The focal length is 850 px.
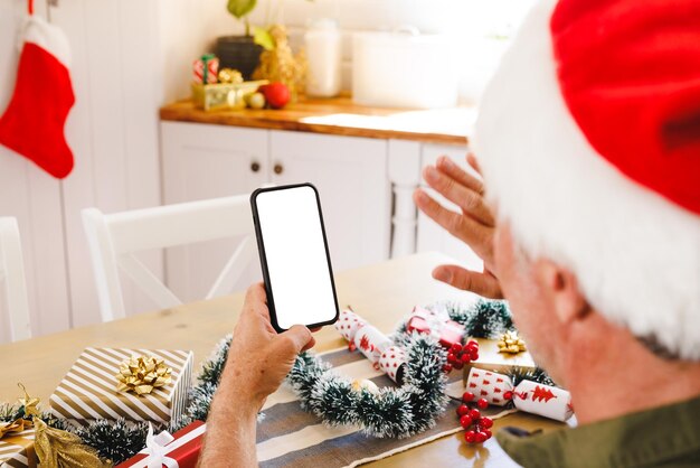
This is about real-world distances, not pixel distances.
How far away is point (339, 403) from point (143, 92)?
70.6 inches

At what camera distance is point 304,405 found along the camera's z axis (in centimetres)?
106

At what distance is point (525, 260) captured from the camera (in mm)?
635

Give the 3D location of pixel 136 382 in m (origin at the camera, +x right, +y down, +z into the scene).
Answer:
(-0.26, 0.18, 1.03)

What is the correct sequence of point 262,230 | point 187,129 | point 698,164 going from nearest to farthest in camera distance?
point 698,164 < point 262,230 < point 187,129

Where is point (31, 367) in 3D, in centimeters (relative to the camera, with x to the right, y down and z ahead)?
(-44, 18, 117)

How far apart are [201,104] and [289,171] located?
1.14ft

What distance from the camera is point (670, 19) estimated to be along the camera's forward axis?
54 cm

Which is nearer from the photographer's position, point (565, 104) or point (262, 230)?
point (565, 104)

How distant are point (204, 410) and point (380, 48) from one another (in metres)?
1.82

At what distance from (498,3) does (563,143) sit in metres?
2.29

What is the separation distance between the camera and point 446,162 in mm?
990

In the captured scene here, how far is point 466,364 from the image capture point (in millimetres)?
1110

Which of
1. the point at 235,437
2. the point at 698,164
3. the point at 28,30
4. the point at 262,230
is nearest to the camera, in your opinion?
the point at 698,164

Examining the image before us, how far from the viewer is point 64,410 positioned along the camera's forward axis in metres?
1.00

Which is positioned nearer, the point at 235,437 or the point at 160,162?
the point at 235,437

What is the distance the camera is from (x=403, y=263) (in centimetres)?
158

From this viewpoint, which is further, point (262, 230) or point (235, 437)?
point (262, 230)

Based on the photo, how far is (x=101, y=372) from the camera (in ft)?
3.49

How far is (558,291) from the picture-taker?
0.61m

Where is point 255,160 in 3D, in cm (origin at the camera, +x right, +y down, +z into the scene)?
(-28, -22, 255)

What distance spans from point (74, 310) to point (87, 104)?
0.61m

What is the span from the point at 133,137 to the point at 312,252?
5.39ft
